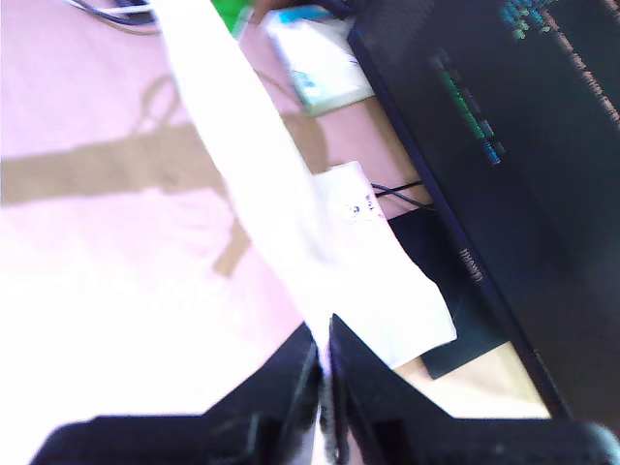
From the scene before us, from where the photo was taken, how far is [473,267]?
0.40m

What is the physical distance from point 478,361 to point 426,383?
0.07 meters

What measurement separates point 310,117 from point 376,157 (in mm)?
97

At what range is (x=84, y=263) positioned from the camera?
1.436 ft

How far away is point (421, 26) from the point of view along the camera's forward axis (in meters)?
0.37

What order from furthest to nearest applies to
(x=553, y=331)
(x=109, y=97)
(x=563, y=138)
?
(x=109, y=97) → (x=553, y=331) → (x=563, y=138)

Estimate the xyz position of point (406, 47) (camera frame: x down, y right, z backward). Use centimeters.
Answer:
(-16.5, 7.9, -38.7)

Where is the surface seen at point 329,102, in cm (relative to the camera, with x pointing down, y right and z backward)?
(-17.0, 1.7, -56.0)

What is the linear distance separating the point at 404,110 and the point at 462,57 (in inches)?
3.17

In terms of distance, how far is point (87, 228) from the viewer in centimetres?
44.9

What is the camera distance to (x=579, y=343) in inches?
12.71

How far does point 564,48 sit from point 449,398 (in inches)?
13.83

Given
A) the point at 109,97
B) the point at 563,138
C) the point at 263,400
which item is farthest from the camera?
the point at 109,97

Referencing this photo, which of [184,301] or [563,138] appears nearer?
[563,138]

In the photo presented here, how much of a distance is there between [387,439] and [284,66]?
56.9 cm

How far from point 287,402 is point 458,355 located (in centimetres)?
44.3

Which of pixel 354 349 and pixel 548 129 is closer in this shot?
pixel 354 349

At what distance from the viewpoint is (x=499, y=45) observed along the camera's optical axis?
0.32 meters

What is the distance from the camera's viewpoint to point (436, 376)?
472 millimetres

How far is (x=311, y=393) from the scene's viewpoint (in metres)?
0.10

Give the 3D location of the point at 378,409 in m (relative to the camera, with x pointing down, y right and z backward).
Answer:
(0.031, 0.011, -0.079)

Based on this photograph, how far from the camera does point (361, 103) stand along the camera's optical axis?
0.58m

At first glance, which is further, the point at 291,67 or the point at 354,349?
the point at 291,67
